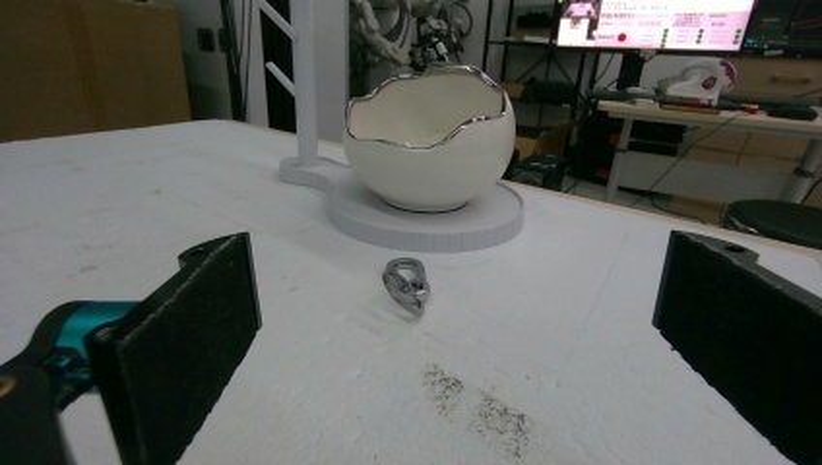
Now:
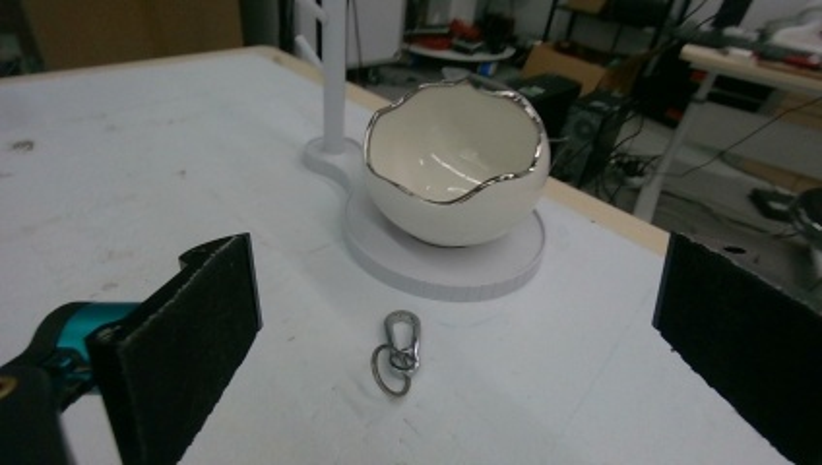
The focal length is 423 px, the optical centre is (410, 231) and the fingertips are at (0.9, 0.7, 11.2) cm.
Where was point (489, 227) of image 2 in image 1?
[472, 173]
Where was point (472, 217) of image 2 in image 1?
[455, 160]
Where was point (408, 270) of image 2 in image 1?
[401, 227]
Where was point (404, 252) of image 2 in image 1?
[395, 218]
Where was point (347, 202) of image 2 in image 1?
[330, 195]
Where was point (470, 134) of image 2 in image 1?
[437, 109]
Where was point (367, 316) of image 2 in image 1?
[367, 268]
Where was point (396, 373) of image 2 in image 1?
[409, 299]
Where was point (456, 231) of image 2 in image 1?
[442, 182]
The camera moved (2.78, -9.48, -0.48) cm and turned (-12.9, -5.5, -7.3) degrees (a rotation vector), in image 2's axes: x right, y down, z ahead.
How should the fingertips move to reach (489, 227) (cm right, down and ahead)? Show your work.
In image 1: (472, 173)
Lens distortion: small
Without the rotation = (472, 173) rotated by (12.9, 5.5, 7.3) degrees = (533, 81)
Shift in y = 81 − 227 = -146 px
Pixels from centre = 81 − 231 = -150 px
Depth = (focal length × move down − pixels from centre × move ahead) / shift = (423 × (-9.48) − (-150) × (-0.48)) / (-146) = (-4010.04 − 72) / (-146) = -4082.04 / (-146) = 28.0 cm
Right of the camera = (x − centre x) × depth / focal length = (489 − 410) × 28.0 / 423 = 5.2 cm
Down from the camera = (y − centre y) × depth / focal length = (227 − 231) × 28.0 / 423 = -0.3 cm
From the fingertips = (right, down, depth) − fingertips = (5.2, -0.3, 28.0) − (0.9, 0.7, 11.2) = (4.3, -1.0, 16.8) cm
Between the fingers? no
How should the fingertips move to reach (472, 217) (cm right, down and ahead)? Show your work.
In image 1: (455, 160)
Lens distortion: small
Without the rotation = (455, 160) rotated by (12.9, 5.5, 7.3) degrees = (517, 64)
Shift in y = 64 − 217 = -153 px
Pixels from centre = 64 − 231 = -167 px
Depth = (focal length × move down − pixels from centre × move ahead) / shift = (423 × (-9.48) − (-167) × (-0.48)) / (-153) = (-4010.04 − 80.16) / (-153) = -4090.2 / (-153) = 26.7 cm
Right of the camera = (x − centre x) × depth / focal length = (472 − 410) × 26.7 / 423 = 3.9 cm
Down from the camera = (y − centre y) × depth / focal length = (217 − 231) × 26.7 / 423 = -0.9 cm
From the fingertips = (right, down, depth) − fingertips = (3.9, -0.9, 26.7) − (0.9, 0.7, 11.2) = (3.0, -1.6, 15.5) cm
Between the fingers? no
